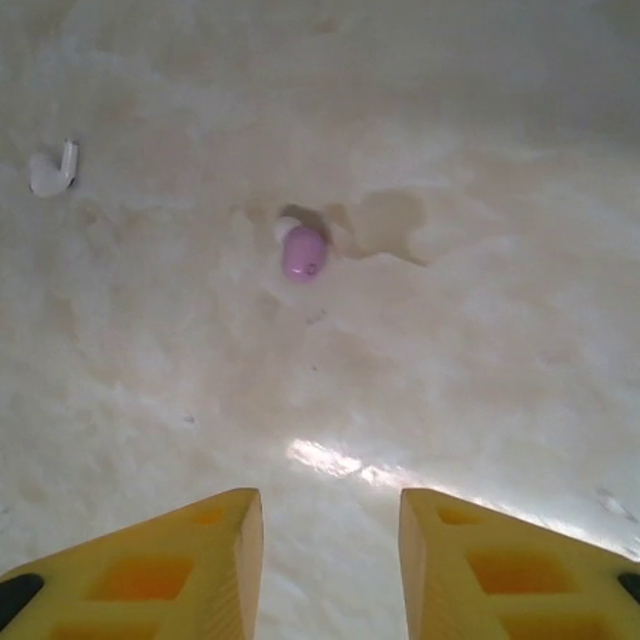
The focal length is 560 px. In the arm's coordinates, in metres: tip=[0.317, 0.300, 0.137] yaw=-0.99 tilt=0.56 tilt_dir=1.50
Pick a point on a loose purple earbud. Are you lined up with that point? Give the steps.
Loose purple earbud: at (302, 253)
Where the gripper would land: (480, 364)
Error right in the image: about -0.065 m
Error up in the image: about 0.039 m
Image right, in the arm's axes = (cos(yaw), sin(yaw)) = (cos(-0.99), sin(-0.99)) = (0.549, -0.836)
Image up, in the arm's axes = (-sin(yaw), cos(yaw)) = (0.836, 0.549)
Move = error right * image right + error up * image up = -0.065 * (0.549, -0.836) + 0.039 * (0.836, 0.549) = (-0.003, 0.076) m
New position = tip + move = (0.317, 0.300) + (-0.003, 0.076) = (0.314, 0.376) m
Length of the move = sqrt((-0.003)^2 + 0.076^2) = 0.076 m
Lined up (within 0.02 m)? 0.076 >= 0.02, so no
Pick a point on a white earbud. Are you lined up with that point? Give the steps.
White earbud: at (50, 171)
Where the gripper would land: (480, 364)
Error right in the image: about -0.205 m
Error up in the image: about 0.078 m
Image right, in the arm's axes = (cos(yaw), sin(yaw)) = (cos(-0.99), sin(-0.99)) = (0.549, -0.836)
Image up, in the arm's axes = (-sin(yaw), cos(yaw)) = (0.836, 0.549)
Move = error right * image right + error up * image up = -0.205 * (0.549, -0.836) + 0.078 * (0.836, 0.549) = (-0.047, 0.214) m
New position = tip + move = (0.317, 0.300) + (-0.047, 0.214) = (0.270, 0.514) m
Length of the move = sqrt((-0.047)^2 + 0.214^2) = 0.219 m
Lined up (within 0.02 m)? 0.219 >= 0.02, so no
